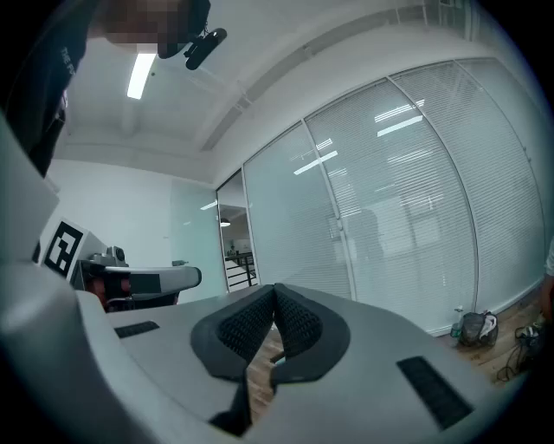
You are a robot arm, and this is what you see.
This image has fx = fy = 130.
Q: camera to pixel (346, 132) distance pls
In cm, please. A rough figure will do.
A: About 102 centimetres from the camera.
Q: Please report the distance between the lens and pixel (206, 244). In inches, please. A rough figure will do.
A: 84 inches from the camera.
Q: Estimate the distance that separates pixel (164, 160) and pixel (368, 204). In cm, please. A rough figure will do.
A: The distance is about 331 centimetres.
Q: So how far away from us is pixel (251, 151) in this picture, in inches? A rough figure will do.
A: 72 inches from the camera.
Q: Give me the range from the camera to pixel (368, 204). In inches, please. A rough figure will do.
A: I'd estimate 36 inches.
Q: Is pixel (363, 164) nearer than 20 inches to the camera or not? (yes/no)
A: No
